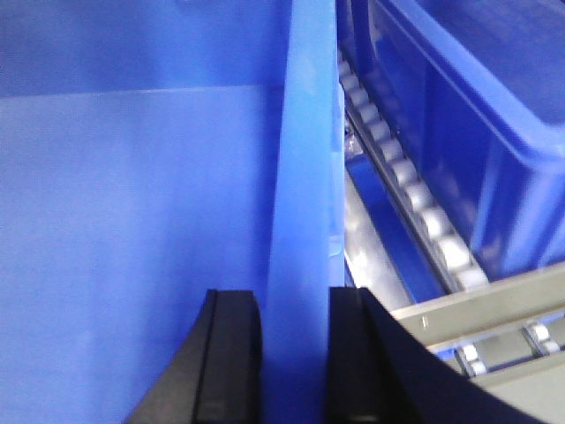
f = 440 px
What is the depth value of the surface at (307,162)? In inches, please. About 5.4 inches
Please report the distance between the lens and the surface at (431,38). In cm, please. About 31.9 centimeters
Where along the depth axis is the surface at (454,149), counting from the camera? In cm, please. About 36.9 centimeters
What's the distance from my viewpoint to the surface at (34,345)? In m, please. About 0.267 meters
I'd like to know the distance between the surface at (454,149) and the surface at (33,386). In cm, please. About 34.5 centimeters
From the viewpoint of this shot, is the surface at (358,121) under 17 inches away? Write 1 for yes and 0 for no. 0
